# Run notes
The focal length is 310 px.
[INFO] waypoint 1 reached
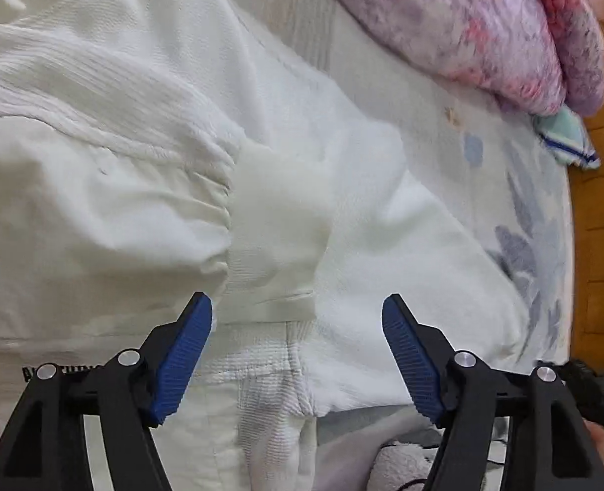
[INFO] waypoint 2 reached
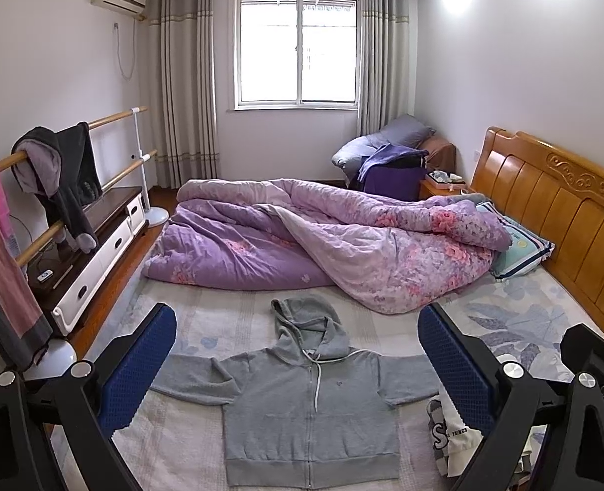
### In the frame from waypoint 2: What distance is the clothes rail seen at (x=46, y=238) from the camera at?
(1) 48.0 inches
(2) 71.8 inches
(1) 48.0 inches

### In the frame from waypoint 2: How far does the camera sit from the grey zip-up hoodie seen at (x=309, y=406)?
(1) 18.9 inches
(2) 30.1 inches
(2) 30.1 inches

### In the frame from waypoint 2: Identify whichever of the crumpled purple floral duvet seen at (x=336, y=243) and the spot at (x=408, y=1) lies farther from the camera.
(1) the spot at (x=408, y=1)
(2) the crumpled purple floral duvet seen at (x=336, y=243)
(1) the spot at (x=408, y=1)

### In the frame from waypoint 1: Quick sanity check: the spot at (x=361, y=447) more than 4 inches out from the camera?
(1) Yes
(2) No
(1) Yes

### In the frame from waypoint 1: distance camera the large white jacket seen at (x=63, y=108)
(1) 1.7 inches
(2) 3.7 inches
(2) 3.7 inches

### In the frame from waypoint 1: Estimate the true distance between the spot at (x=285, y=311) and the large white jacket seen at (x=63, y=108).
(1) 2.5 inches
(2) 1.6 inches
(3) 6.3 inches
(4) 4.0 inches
(3) 6.3 inches

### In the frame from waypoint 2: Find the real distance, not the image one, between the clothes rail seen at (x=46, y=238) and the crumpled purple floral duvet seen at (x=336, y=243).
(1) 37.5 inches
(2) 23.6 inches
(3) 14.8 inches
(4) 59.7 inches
(4) 59.7 inches

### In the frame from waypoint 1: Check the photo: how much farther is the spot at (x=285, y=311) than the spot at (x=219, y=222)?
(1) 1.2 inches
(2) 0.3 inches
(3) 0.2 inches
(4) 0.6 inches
(1) 1.2 inches

